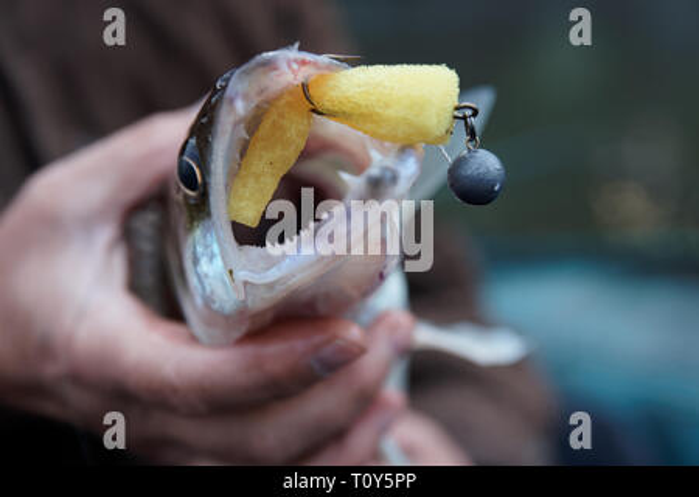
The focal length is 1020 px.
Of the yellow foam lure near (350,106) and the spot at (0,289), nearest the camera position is the yellow foam lure near (350,106).
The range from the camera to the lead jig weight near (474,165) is 240 millimeters.
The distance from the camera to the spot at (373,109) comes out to 247 millimeters.
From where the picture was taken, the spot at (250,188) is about 268 millimeters away.
